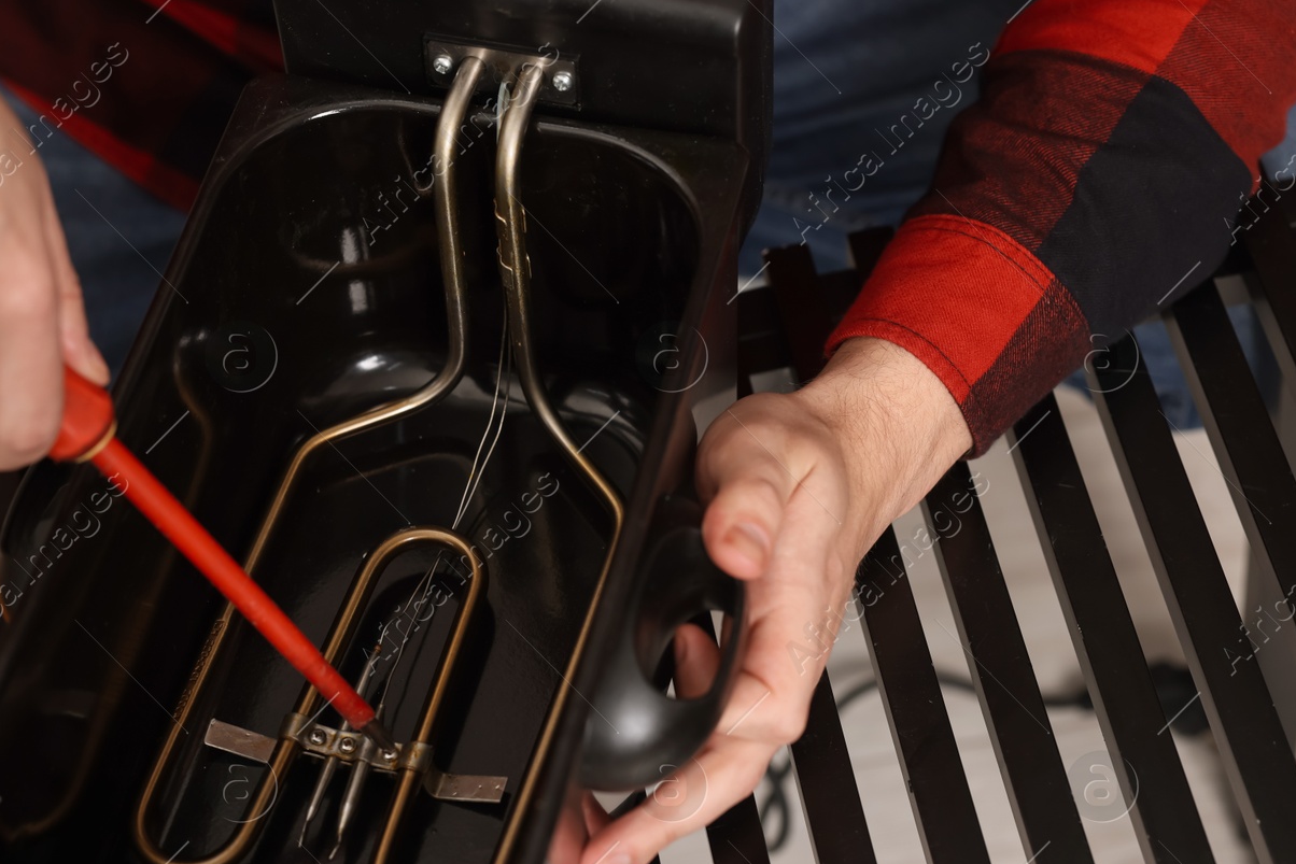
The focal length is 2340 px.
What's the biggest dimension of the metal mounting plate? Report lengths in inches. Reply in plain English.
It's about 2.1 in long.
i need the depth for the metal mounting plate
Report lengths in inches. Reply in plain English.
30.2 in.
